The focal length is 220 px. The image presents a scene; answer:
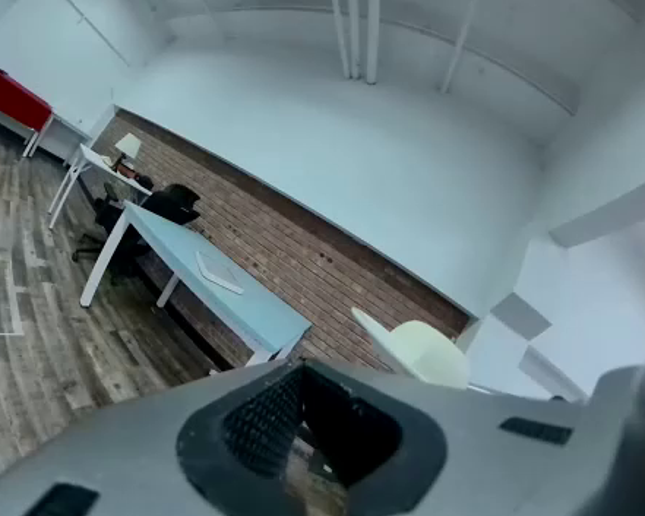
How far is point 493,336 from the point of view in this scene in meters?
1.219

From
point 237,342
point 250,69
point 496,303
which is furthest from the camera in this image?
point 250,69

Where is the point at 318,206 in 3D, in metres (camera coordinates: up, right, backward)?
(0.380, -0.030, -1.609)

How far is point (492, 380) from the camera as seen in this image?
113.6cm

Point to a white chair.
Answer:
[427,350]

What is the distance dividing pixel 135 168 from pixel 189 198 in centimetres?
164.1

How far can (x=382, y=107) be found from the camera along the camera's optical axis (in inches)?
67.19

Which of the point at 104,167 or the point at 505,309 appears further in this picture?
the point at 104,167

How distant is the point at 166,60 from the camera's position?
2.444 meters

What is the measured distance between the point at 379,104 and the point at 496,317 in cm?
193.4

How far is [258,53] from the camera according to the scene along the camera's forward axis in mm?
2070

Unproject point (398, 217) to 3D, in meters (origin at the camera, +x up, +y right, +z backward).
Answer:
(0.289, 0.545, -1.529)

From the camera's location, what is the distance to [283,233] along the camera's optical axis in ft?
5.721

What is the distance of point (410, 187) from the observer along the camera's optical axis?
5.109 feet

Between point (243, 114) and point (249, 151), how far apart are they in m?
0.512

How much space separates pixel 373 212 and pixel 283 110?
4.365ft

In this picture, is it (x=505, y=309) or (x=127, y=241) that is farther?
(x=127, y=241)

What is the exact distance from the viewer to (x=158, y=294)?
5.826 ft
